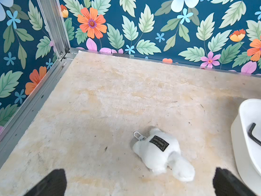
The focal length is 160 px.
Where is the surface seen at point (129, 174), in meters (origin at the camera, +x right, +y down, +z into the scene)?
(0.000, 0.120, 0.280)

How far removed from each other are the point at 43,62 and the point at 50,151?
27.0 cm

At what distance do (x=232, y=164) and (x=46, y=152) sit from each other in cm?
33.9

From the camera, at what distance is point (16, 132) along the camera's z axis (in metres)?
0.358

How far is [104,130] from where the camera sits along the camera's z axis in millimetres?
333

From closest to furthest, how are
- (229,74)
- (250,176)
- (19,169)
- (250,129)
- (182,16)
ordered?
(250,176)
(19,169)
(250,129)
(182,16)
(229,74)

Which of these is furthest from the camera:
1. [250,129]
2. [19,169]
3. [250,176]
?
[250,129]

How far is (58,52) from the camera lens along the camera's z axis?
515 millimetres

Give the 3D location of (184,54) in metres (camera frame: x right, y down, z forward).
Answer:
(0.166, -0.125, 0.466)

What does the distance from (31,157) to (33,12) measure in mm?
326

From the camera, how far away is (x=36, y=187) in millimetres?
82

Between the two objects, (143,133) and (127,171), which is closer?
(127,171)

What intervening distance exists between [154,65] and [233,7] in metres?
0.242

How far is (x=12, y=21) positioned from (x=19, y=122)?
0.211 metres

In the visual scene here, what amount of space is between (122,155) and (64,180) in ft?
0.686

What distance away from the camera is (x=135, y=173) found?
0.281m

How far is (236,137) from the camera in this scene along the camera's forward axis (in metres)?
0.293

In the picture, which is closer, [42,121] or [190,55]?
[42,121]

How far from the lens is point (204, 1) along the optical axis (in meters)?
0.364

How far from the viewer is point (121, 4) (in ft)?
1.347

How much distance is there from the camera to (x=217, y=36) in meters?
0.411

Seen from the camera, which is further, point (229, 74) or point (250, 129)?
point (229, 74)

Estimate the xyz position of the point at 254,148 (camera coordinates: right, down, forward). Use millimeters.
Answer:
(250, 95, 306)
